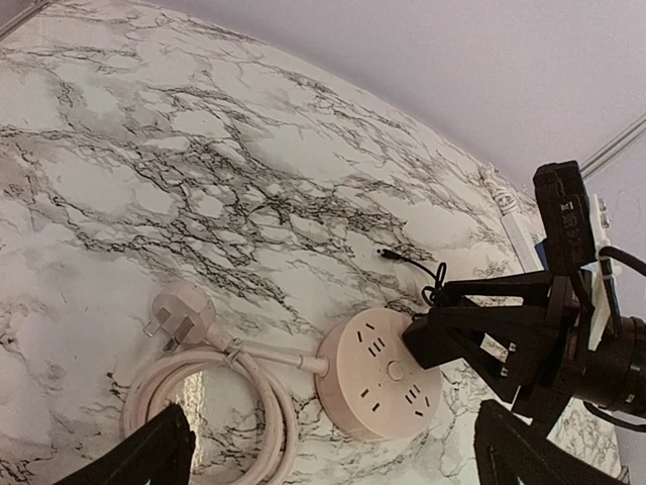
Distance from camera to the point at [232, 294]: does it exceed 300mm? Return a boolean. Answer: False
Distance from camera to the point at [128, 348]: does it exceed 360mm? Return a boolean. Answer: False
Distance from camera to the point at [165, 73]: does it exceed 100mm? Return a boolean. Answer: True
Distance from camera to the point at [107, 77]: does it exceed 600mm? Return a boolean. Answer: False
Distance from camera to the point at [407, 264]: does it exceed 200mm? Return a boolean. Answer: True
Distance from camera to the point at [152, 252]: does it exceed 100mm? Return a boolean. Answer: True
